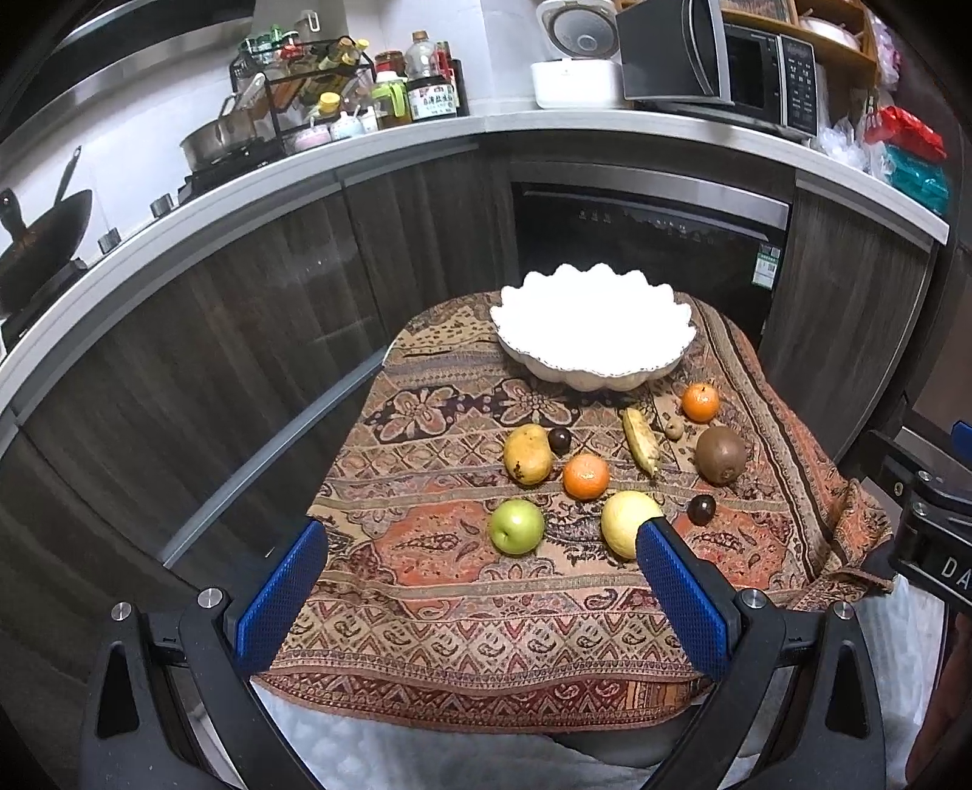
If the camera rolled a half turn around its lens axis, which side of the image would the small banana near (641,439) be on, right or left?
left
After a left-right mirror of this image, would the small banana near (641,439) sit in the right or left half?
left
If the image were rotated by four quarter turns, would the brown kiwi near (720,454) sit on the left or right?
right
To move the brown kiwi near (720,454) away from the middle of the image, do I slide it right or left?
right
